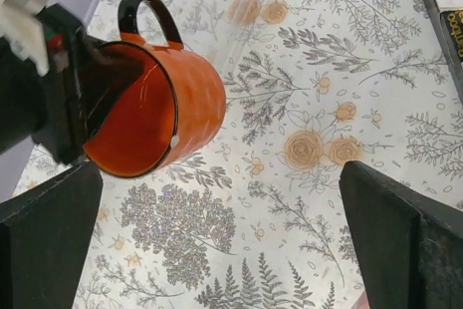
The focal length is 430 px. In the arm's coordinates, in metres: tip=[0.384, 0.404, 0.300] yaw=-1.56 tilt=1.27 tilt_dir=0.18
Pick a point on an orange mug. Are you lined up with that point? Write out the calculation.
Orange mug: at (178, 91)
Spot straight below the gripper: (375, 233)
Gap right in the picture ~ -0.070 m
Gap up in the picture ~ 0.074 m
Picture right, in the arm's axes = (cos(yaw), sin(yaw)) = (cos(-1.56), sin(-1.56)) = (0.011, -1.000)
Picture up, in the arm's axes = (-sin(yaw), cos(yaw)) = (1.000, 0.011)
Move = gap right * picture right + gap up * picture up = -0.070 * (0.011, -1.000) + 0.074 * (1.000, 0.011) = (0.073, 0.071) m
New position = tip + move = (0.384, 0.404) + (0.073, 0.071) = (0.457, 0.475) m
Distance to move = sqrt(0.073**2 + 0.071**2) = 0.102 m
Lined up (within 0.02 m)? 0.102 >= 0.02, so no
